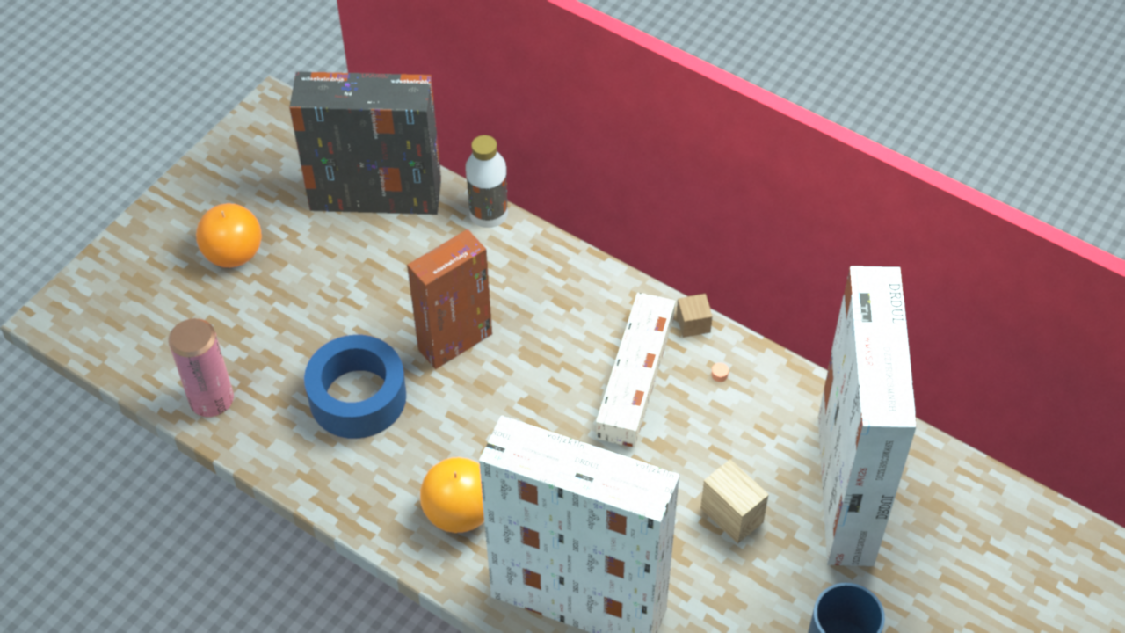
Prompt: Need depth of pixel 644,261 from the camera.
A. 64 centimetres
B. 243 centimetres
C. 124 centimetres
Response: B.

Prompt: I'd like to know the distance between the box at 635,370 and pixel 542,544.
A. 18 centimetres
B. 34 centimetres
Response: B.

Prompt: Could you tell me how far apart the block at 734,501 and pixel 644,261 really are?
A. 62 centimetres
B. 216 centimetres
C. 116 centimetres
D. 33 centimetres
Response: A.

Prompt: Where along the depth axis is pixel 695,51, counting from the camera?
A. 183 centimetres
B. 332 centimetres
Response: B.

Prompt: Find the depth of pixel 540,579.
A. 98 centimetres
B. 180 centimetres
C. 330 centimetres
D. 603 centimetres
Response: B.

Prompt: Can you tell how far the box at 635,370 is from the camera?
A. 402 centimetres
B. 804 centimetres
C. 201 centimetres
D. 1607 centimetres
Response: C.

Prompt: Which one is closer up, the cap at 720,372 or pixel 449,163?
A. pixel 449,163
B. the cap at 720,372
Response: B.

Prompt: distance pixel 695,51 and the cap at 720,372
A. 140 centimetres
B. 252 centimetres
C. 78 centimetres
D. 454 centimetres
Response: A.

